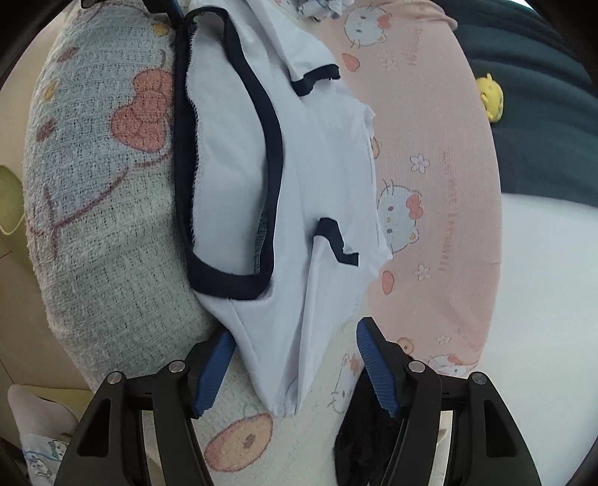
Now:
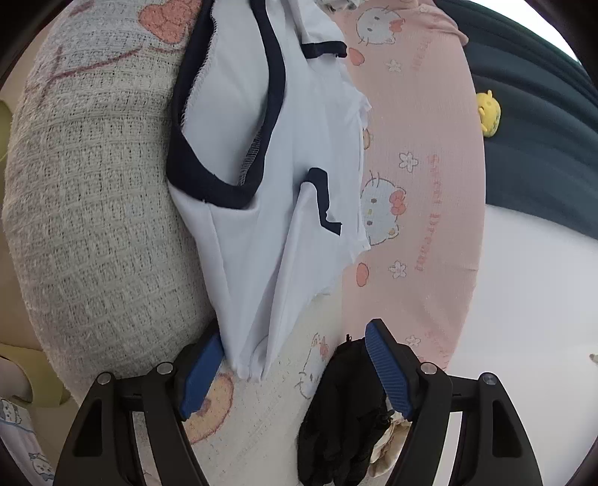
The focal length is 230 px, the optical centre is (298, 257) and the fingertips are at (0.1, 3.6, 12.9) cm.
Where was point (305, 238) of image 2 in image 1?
[324, 281]
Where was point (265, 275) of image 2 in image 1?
[290, 331]
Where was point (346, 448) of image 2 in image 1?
[379, 453]
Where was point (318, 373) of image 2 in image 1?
[350, 387]
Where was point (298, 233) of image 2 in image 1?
[316, 284]
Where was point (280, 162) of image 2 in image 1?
[289, 225]
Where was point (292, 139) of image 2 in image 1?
[298, 189]
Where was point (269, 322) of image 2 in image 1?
[298, 367]
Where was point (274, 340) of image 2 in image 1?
[304, 380]
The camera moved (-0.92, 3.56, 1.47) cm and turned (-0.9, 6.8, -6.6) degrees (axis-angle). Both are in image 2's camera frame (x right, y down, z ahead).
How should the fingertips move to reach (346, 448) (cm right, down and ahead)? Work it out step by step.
In image 1: (379, 453)
Lens distortion: too large to triangulate
Depth by eye ≈ 22.5 cm
Right of the camera ≈ 6.5 cm
Down from the camera ≈ 25.9 cm
From the fingertips = (right, down, depth) - fingertips = (6.5, 25.9, 22.5) - (0.1, 3.6, 12.9) = (6.4, 22.3, 9.6) cm
Between the fingers? no
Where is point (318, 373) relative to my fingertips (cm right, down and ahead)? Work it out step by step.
In image 1: (350, 387)
Lens distortion: too large to triangulate
Depth by eye ≈ 31.1 cm
Right of the camera ≈ 3.0 cm
Down from the camera ≈ 17.3 cm
From the fingertips = (right, down, depth) - fingertips = (3.0, 17.3, 31.1) - (0.1, 3.6, 12.9) = (2.9, 13.7, 18.2) cm
Between the fingers? no
